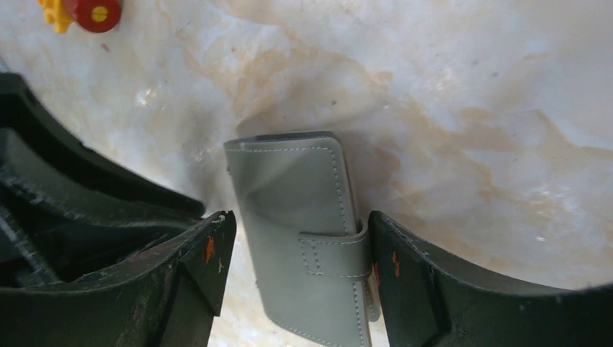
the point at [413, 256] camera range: 0.090 m
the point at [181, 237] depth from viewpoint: 0.106 m
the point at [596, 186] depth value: 0.108 m
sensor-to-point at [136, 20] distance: 0.192 m
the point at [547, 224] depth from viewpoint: 0.119 m
